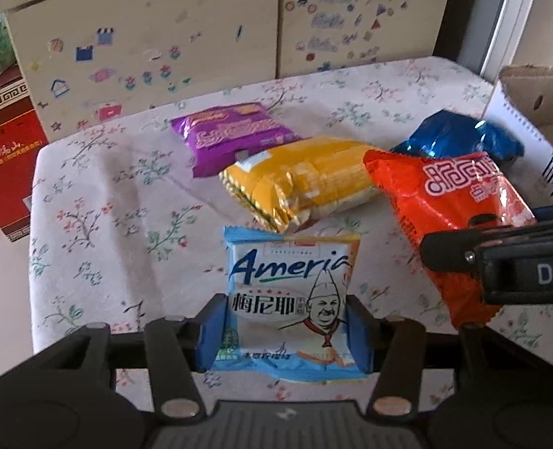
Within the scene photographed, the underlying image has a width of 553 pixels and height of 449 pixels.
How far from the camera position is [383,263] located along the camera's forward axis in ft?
0.75

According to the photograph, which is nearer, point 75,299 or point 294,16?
point 75,299

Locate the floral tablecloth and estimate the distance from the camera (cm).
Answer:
[107,202], 25.6 cm

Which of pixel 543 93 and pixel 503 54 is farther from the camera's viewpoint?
pixel 503 54

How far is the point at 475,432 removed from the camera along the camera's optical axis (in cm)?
4.8

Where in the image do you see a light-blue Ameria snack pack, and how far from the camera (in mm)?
(291,294), 129 mm

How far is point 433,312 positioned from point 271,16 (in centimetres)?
30.9

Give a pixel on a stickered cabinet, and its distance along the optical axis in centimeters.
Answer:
(213, 18), 29.9 centimeters

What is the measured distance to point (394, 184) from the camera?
0.17m

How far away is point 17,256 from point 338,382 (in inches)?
24.51

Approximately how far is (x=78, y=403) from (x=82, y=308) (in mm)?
166

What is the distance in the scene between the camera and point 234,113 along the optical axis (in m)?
0.29

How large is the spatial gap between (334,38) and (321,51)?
2.2cm

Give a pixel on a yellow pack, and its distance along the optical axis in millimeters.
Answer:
[305,183], 207 millimeters

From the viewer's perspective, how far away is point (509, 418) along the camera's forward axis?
0.162 ft

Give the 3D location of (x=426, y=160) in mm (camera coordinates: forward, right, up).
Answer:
(168, 75, 32)

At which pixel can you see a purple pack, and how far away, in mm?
(233, 134), 262 mm

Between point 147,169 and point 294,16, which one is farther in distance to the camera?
point 294,16

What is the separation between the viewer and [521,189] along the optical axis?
263 mm

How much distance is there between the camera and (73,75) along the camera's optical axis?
0.28m

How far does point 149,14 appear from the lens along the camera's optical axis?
26.8 cm

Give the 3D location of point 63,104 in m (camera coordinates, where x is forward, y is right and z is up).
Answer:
(0.290, -0.207, 0.115)
